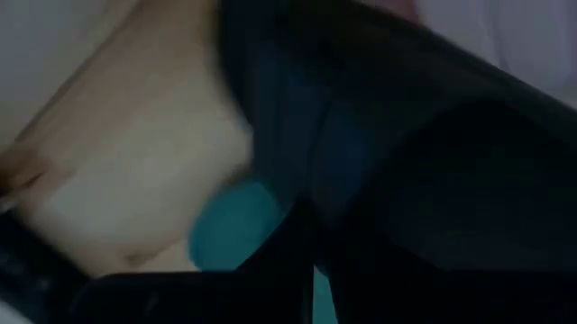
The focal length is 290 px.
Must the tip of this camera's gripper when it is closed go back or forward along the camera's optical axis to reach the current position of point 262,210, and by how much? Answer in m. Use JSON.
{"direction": "forward", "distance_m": 0.110}

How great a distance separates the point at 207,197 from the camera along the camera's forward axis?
0.230 meters

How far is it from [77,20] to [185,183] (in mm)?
125

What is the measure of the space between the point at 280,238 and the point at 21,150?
0.824 ft

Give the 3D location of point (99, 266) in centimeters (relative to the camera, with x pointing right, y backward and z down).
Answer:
(-17.5, -26.5, 9.4)

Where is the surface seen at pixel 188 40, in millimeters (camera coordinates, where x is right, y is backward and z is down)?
(-64, -183, -79)

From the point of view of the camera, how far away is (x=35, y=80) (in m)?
0.197

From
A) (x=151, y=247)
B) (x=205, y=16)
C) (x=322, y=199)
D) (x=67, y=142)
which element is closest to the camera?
(x=322, y=199)

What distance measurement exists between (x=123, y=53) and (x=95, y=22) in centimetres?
2.3

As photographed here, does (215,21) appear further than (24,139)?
No

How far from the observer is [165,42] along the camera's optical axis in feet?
0.605

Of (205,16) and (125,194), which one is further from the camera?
(125,194)

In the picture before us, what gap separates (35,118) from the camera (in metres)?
0.208

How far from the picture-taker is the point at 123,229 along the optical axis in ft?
0.808

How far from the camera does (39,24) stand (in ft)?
0.598

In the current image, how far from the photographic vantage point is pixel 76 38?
0.185 m

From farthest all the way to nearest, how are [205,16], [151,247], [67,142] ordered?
[151,247]
[67,142]
[205,16]

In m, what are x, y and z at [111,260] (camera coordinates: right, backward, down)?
(-0.162, -0.261, 0.087)

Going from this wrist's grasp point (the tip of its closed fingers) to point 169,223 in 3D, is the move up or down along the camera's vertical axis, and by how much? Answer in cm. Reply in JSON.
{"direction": "down", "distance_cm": 3.0}

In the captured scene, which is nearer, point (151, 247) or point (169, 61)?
point (169, 61)

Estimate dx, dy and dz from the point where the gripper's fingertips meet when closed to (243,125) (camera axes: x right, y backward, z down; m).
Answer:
(-0.043, -0.095, -0.047)

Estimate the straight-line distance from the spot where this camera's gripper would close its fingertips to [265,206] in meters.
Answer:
0.115

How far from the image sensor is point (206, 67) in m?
0.190

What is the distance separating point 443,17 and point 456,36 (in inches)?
0.56

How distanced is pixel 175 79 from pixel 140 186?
92 millimetres

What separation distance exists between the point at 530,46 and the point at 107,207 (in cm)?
32.2

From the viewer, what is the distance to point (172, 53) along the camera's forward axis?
0.187 m
